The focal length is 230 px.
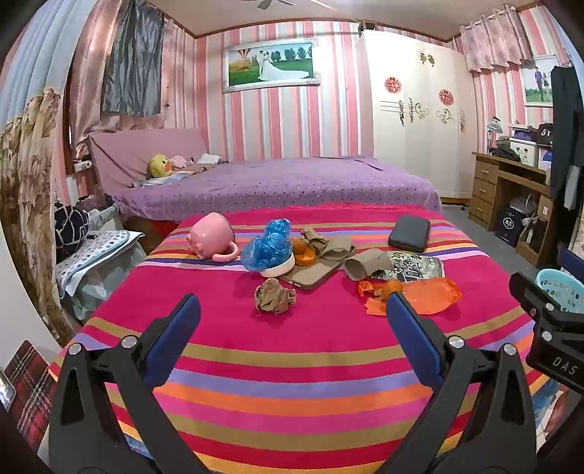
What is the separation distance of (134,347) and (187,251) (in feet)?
1.335

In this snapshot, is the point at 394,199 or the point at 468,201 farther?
the point at 468,201

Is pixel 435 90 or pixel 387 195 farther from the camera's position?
pixel 435 90

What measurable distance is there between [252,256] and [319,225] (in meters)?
0.234

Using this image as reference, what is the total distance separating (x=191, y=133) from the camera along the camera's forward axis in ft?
8.574

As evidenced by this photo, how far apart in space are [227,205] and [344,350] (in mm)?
1073

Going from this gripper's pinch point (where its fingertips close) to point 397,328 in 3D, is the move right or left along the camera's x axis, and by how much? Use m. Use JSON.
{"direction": "right", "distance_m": 0.051}

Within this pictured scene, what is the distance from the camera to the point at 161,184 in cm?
146.8

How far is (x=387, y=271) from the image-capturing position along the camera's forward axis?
32.5 centimetres

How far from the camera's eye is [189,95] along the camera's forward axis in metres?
2.536

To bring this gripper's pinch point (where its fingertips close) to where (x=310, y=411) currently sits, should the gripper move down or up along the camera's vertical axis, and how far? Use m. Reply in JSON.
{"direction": "down", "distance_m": 0.121}

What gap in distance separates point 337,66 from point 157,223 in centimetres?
289.0

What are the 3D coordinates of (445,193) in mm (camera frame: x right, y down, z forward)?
(1970, -488, 2378)

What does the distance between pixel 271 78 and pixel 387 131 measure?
66.56 inches

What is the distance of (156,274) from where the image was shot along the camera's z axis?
35.1 cm

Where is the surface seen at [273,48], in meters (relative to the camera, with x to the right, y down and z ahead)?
(-0.260, -2.537, 2.345)

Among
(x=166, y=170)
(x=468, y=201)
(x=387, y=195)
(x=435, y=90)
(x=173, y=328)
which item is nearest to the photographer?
(x=173, y=328)

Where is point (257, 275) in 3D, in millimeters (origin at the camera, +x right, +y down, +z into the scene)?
(-56, 70, 355)

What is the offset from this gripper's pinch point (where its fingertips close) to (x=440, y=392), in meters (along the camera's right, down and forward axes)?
(0.042, 0.010, -0.090)

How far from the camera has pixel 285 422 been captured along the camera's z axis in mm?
140

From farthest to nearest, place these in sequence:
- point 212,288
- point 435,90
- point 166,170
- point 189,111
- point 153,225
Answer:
point 189,111, point 435,90, point 166,170, point 153,225, point 212,288

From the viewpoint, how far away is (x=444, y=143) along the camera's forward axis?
7.057 feet

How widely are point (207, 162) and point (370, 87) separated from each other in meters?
2.205

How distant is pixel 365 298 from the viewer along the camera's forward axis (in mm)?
287

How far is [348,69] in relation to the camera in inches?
95.75

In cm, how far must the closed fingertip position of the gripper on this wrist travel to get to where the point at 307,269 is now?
23.8
